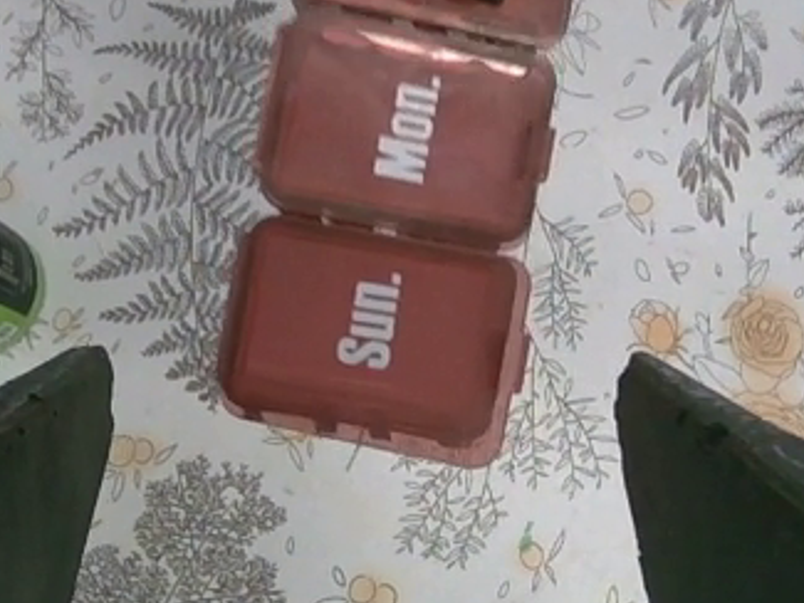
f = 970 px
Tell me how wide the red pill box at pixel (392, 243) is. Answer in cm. 2.7 centimetres
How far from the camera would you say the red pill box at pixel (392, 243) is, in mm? 128 millimetres
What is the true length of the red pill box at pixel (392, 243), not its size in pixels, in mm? 40 millimetres
